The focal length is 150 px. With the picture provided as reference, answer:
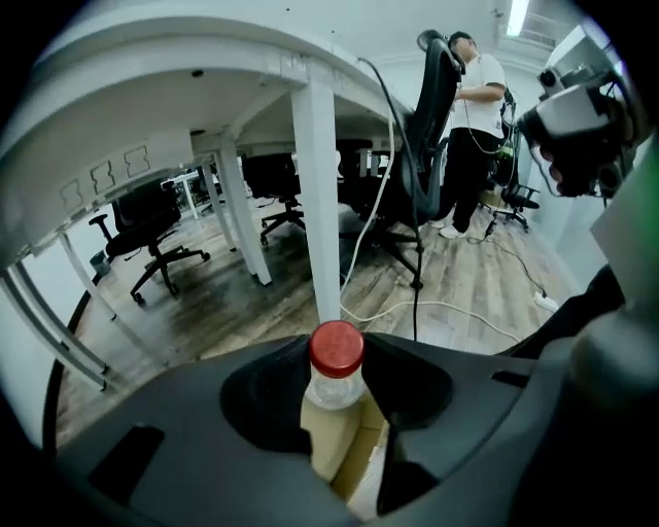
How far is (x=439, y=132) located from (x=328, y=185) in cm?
77.9

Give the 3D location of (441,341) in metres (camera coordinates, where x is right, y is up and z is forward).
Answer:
(0.425, -0.313, 0.490)

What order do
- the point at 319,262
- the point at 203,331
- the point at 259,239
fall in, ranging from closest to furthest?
the point at 319,262
the point at 203,331
the point at 259,239

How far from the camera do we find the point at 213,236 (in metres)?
1.407

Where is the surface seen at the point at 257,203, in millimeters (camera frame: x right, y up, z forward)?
(-1246, 974, 2381)

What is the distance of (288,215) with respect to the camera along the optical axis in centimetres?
130.2

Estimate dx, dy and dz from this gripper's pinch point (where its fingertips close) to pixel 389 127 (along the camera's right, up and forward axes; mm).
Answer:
(110, 327, 137)

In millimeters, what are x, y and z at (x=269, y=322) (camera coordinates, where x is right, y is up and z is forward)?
(-268, -265, 611)

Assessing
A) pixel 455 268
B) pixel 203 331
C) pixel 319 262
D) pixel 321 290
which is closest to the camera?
pixel 319 262

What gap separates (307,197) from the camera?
0.273 meters

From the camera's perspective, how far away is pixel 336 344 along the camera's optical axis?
0.087 m

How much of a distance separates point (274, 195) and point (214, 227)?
1196mm

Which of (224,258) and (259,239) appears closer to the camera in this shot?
(224,258)

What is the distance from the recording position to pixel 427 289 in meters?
0.717

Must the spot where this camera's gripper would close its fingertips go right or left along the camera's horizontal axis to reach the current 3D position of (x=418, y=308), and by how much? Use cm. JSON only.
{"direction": "right", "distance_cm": 38.2}

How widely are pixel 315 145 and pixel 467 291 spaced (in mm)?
961

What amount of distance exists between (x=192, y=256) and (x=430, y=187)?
1727mm

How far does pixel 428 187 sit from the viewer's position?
0.541 metres

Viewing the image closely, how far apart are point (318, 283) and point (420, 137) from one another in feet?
1.950

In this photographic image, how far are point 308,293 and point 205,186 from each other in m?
2.604

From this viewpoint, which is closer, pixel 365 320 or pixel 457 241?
pixel 365 320

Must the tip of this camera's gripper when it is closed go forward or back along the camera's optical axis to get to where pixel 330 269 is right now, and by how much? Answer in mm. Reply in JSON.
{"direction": "forward", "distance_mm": 248}

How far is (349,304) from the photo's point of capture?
26.77 inches

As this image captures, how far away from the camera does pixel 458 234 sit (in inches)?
46.59

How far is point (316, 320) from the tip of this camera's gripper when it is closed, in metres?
0.550

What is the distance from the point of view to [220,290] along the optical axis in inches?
30.09
